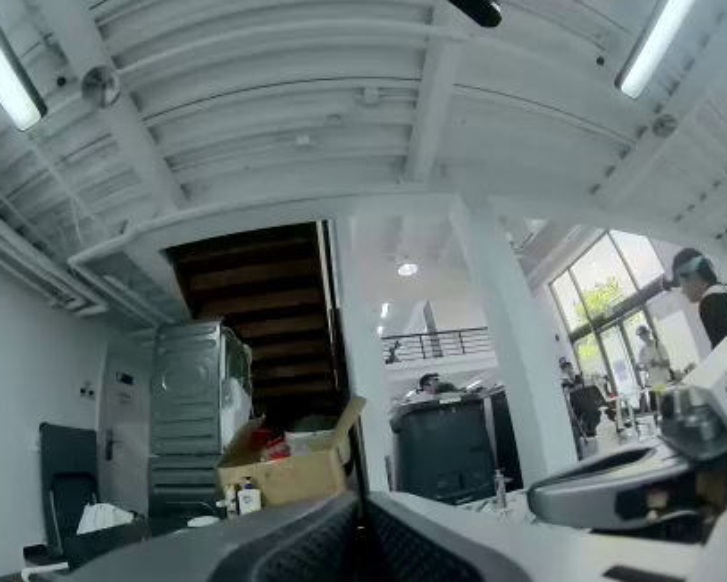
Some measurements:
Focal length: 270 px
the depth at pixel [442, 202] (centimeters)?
192.7 cm

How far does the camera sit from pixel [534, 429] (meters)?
1.075 m

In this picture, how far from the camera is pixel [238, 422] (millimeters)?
1368 mm

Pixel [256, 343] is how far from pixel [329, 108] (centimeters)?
212.9 cm

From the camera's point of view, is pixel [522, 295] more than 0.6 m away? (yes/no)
Yes

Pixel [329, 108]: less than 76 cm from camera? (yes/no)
No

